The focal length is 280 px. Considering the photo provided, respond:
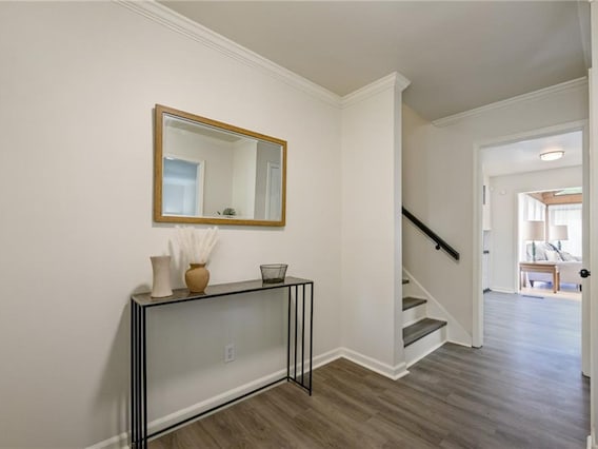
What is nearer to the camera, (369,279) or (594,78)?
(594,78)

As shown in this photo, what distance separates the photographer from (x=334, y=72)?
2251 millimetres

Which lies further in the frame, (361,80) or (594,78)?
(361,80)

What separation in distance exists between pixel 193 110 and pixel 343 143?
140 cm

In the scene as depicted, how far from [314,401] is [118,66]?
233cm

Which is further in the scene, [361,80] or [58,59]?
[361,80]

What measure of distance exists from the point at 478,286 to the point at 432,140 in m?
1.71

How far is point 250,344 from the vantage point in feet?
6.58

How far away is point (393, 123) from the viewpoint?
2.25m

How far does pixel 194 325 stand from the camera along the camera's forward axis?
5.78 feet

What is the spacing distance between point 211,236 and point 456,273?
8.64ft

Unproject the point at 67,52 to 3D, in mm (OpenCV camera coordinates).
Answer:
(-1115, -835, 1411)

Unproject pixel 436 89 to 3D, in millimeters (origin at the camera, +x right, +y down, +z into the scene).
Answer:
(1262, -1239, 2490)

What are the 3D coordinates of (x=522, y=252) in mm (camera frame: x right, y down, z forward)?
(5198, 644, 6209)

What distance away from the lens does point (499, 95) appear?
2.56 metres

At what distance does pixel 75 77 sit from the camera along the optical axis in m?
1.42

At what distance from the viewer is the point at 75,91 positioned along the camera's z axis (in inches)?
56.0

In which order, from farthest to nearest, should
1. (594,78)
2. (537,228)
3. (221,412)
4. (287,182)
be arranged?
(537,228)
(287,182)
(221,412)
(594,78)

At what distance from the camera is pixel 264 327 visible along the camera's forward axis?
2.09m

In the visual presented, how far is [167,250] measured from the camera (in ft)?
5.50

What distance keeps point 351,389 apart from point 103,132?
225 centimetres

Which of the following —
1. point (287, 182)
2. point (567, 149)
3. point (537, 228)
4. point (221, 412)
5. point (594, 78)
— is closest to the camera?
point (594, 78)

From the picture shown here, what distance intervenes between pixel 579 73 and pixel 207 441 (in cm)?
371
